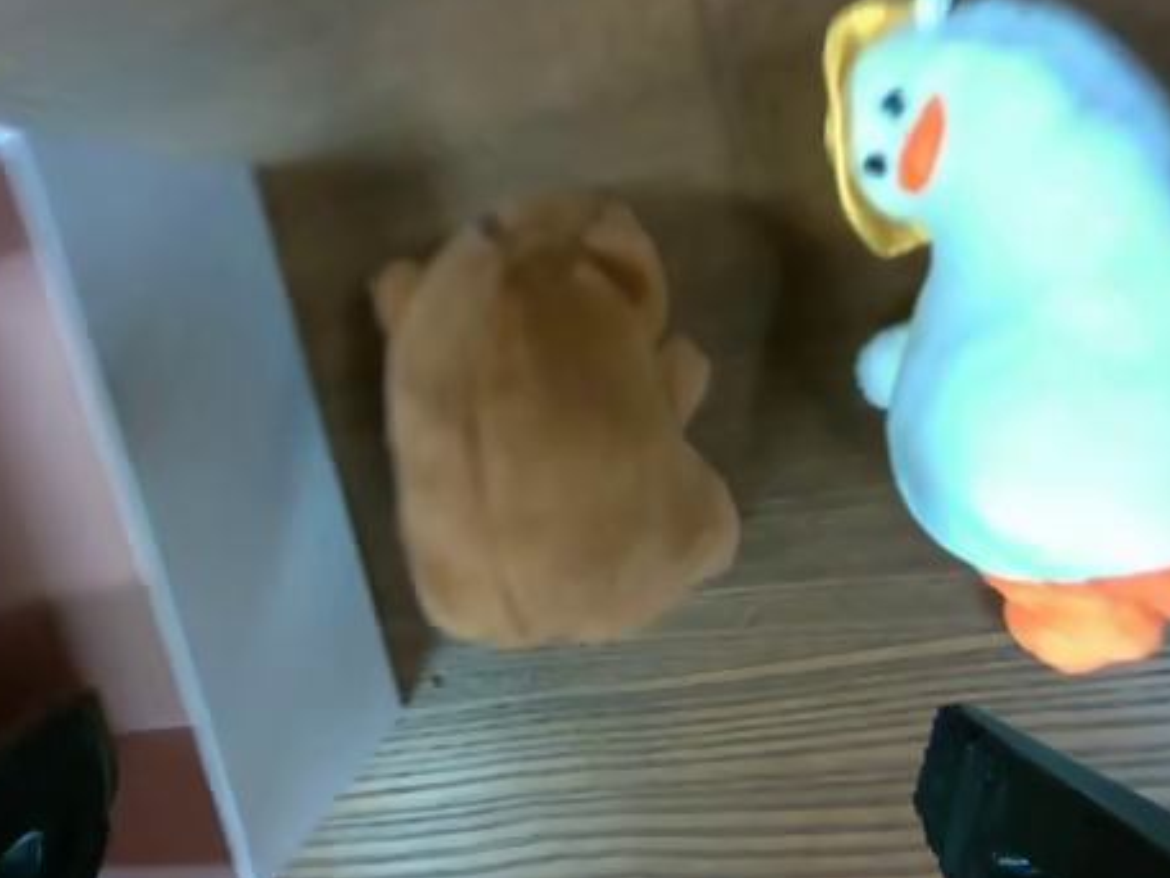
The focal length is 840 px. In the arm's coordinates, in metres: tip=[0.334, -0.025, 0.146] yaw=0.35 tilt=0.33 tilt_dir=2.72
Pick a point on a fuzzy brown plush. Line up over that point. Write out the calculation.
Fuzzy brown plush: pixel (552, 432)
Spot straight below the gripper: (632, 511)
Error right in the image ≈ -0.016 m
Error up in the image ≈ 0.018 m
Image right, in the arm's axes = (cos(yaw), sin(yaw)) = (cos(0.35), sin(0.35)) = (0.939, 0.343)
Image up, in the arm's axes = (-sin(yaw), cos(yaw)) = (-0.343, 0.939)
Move = error right * image right + error up * image up = -0.016 * (0.939, 0.343) + 0.018 * (-0.343, 0.939) = (-0.021, 0.011) m
New position = tip + move = (0.334, -0.025) + (-0.021, 0.011) = (0.313, -0.014) m
Distance to move = sqrt((-0.021)^2 + 0.011^2) = 0.024 m
Lined up to begin with (within 0.02 m)? 0.024 >= 0.02, so no
